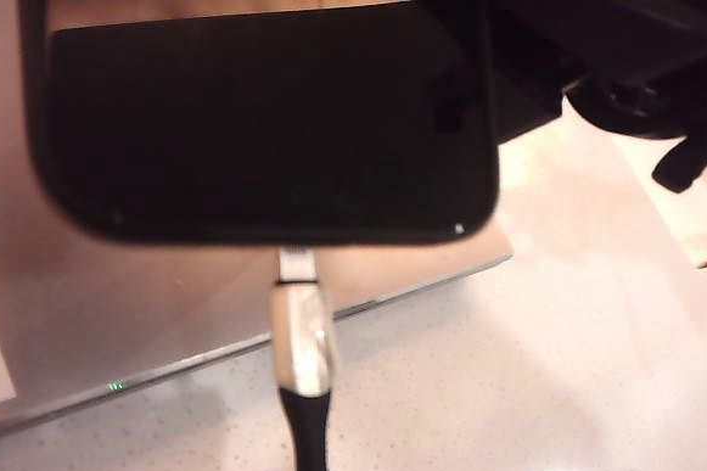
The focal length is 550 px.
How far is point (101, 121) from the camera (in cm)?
7.1
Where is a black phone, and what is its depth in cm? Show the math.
Pixel: (332, 124)
Opposite edges: (40, 150), (491, 116)
Size in the image = √((491 − 40)² + (150 − 116)²) = 452 px
Physical size ≈ 7.4 cm
Depth = focal length × physical size / size in the image = 550 × 7.4 / 452 = 9.0 cm
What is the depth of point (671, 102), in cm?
14.5
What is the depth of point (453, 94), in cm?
10.0
